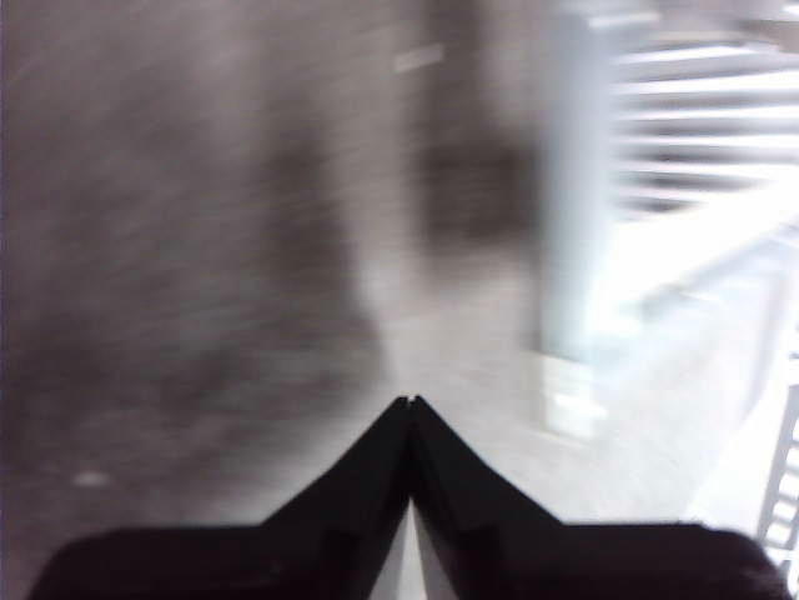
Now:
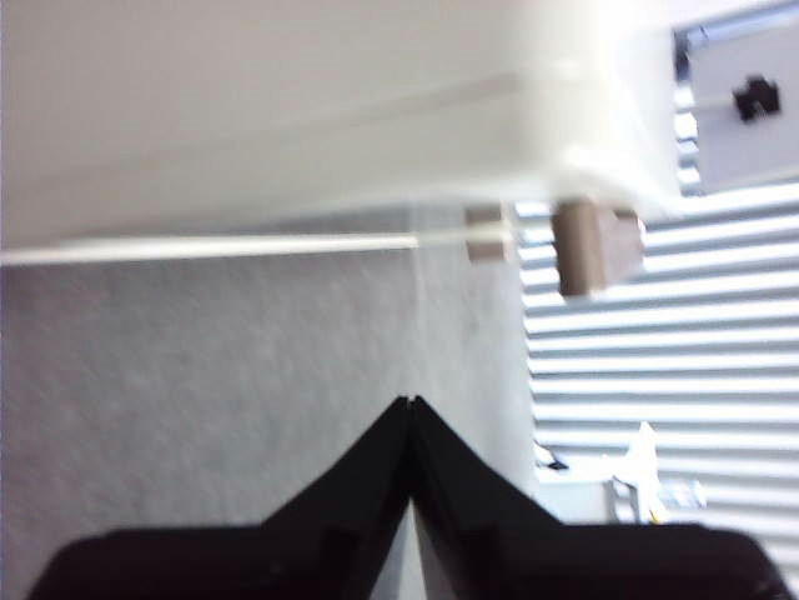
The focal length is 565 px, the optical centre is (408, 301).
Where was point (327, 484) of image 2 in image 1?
on the gripper
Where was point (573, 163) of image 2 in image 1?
moved
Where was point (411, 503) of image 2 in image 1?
on the gripper
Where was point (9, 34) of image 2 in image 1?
out of view
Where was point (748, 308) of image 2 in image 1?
out of view
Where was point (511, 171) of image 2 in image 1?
moved
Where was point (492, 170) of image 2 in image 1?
moved
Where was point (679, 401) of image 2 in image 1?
out of view
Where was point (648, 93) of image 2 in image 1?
out of view
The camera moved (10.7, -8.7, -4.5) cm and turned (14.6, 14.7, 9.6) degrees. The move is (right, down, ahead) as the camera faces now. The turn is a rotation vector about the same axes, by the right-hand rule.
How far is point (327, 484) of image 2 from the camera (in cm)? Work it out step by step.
Same point in image 1: it moves with the camera, so can't triangulate
Estimated depth ≈ 9.0 cm
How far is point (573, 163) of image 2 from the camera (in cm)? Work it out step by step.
Same point in image 1: it moved, so can't triangulate
Estimated depth ≈ 8.8 cm
